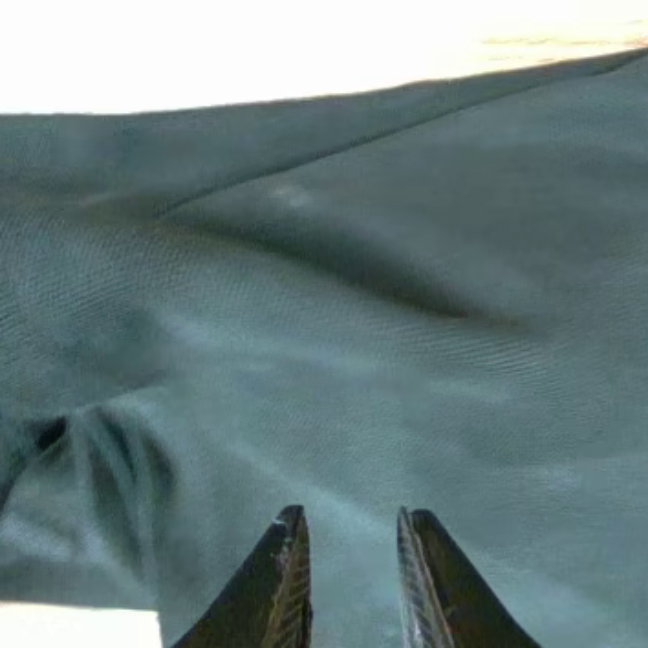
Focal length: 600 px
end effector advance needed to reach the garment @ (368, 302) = 7.2 centimeters
